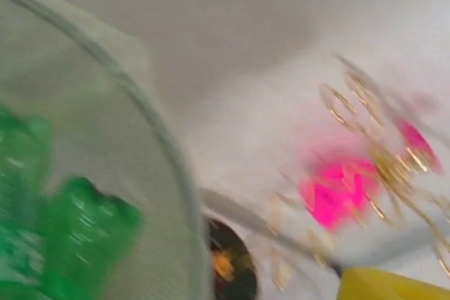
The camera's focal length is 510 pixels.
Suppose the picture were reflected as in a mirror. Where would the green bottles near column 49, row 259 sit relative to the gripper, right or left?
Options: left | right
right
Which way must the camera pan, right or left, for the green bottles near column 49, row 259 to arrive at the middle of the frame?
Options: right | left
left
